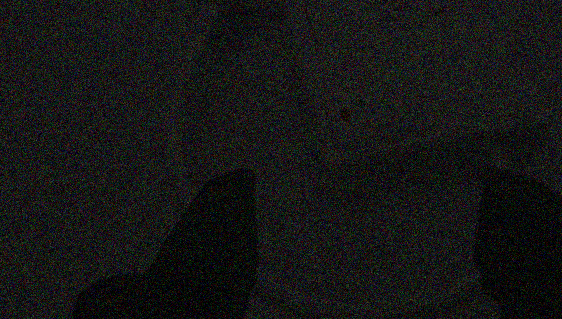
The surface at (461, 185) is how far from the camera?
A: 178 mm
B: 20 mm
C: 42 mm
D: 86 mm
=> A: 178 mm
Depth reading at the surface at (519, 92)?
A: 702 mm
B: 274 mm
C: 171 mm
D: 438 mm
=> C: 171 mm
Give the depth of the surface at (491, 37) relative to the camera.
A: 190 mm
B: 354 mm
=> A: 190 mm
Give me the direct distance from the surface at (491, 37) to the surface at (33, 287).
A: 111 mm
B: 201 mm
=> B: 201 mm
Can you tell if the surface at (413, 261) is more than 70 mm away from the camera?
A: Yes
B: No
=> A: Yes
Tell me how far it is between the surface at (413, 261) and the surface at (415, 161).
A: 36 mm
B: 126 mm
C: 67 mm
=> A: 36 mm
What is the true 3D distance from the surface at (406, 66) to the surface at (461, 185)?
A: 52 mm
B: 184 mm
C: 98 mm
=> A: 52 mm
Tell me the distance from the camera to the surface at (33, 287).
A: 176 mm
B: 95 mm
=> A: 176 mm
